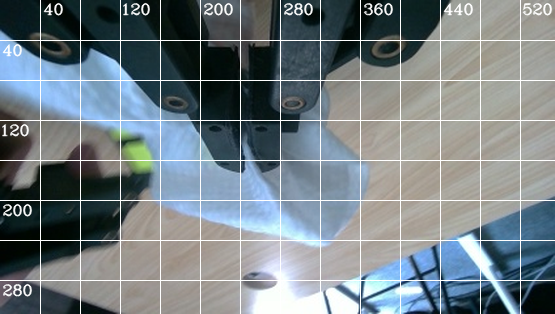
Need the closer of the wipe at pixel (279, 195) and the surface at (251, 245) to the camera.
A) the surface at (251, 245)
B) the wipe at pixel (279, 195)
B
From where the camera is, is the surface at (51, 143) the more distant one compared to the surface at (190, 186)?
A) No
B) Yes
B
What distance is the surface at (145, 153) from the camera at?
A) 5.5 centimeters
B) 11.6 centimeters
B
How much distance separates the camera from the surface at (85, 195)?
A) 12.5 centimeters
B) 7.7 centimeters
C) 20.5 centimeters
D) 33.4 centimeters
A
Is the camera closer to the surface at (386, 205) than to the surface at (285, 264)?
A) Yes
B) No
A
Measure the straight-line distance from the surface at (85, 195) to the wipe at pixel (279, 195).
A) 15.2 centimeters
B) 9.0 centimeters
B
